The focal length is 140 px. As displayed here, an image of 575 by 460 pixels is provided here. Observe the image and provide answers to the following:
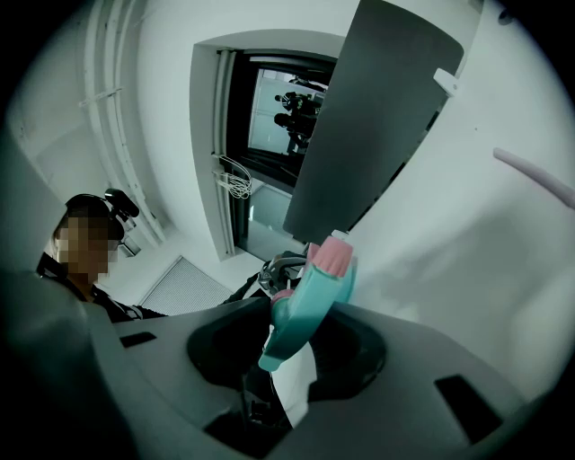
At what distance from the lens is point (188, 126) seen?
0.563m

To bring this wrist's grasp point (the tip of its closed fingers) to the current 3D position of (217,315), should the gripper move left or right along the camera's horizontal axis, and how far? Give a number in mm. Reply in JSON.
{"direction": "left", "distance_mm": 29}

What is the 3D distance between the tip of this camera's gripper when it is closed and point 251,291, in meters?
0.254

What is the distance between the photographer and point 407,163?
255 mm

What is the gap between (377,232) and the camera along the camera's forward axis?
0.298 metres

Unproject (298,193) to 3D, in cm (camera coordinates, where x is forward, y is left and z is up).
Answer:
(44.3, -2.8, 13.4)

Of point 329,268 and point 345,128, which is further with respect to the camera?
point 345,128

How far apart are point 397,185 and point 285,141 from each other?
3.252m

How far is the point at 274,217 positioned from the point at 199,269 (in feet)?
4.764

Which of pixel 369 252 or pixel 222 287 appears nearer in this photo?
pixel 369 252

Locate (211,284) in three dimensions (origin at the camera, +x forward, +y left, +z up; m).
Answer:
(1.613, 1.046, -0.670)

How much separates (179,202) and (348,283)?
5.496 feet

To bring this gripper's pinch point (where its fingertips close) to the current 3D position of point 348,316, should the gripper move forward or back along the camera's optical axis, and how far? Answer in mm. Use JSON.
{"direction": "back", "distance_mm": 45}

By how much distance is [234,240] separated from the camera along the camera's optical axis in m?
1.903

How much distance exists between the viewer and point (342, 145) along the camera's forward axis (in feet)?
0.935

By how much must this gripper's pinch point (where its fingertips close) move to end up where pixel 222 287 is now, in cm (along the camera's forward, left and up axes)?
(153.2, 89.3, -65.1)

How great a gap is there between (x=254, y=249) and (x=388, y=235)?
1.926m

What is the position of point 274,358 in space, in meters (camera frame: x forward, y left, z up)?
(0.074, 0.011, -0.086)

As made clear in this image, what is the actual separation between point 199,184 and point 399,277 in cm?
118.9

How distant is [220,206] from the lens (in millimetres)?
1211

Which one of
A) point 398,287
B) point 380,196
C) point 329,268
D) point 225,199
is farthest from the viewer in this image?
point 225,199

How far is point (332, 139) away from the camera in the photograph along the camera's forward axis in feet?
0.935

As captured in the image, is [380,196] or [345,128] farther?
[380,196]

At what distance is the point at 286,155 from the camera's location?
3.611ft

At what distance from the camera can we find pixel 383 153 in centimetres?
25.9

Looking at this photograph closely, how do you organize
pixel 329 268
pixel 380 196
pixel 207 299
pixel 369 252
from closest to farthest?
1. pixel 329 268
2. pixel 369 252
3. pixel 380 196
4. pixel 207 299
